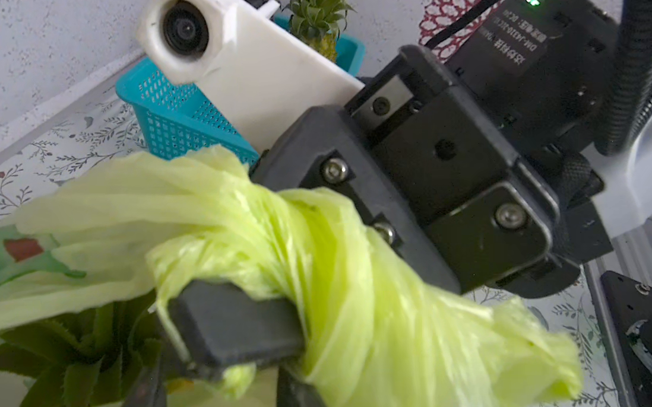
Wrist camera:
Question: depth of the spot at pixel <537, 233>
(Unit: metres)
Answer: 0.119 m

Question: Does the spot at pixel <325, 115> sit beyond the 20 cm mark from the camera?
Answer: no

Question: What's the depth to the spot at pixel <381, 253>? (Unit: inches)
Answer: 3.7 in

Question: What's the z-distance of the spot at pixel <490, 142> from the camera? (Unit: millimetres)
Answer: 122 mm

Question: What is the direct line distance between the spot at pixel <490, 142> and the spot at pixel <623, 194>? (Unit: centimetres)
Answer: 9.2 cm

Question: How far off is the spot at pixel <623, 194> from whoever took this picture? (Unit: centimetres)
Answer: 18.5 cm

